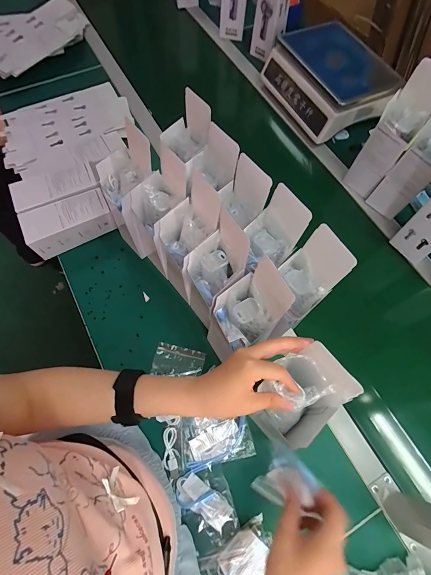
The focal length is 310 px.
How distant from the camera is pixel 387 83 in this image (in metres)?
0.707

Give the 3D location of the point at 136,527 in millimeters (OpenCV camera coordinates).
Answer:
(-77, 231, 300)

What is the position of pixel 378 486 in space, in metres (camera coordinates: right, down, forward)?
(0.259, 0.316, 0.492)

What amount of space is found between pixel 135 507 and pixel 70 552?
0.126 metres

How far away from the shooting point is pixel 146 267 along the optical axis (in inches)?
24.86

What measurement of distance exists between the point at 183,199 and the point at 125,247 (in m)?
0.241

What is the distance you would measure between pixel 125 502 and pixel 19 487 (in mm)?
135

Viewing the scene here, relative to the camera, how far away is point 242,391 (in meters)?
0.320

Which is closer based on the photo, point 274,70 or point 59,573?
point 59,573

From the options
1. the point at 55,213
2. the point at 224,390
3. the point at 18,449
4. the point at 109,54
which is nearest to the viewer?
the point at 18,449

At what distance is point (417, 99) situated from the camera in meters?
0.550

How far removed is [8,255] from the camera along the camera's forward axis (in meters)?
1.693

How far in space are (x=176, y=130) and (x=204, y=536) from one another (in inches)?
25.10

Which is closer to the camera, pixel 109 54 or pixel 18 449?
pixel 18 449

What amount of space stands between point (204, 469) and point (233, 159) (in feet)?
1.556

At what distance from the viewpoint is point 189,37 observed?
1078 mm

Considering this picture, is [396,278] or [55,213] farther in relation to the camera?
[396,278]

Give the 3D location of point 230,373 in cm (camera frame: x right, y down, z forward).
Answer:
(1.5, 9.1, 32.7)

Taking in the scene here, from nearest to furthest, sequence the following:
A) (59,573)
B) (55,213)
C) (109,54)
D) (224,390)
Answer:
(59,573) < (224,390) < (55,213) < (109,54)

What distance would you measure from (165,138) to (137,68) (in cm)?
94.9

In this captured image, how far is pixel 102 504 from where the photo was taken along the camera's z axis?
0.289 metres

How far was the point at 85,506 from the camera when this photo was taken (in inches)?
9.98

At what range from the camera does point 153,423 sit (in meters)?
0.507
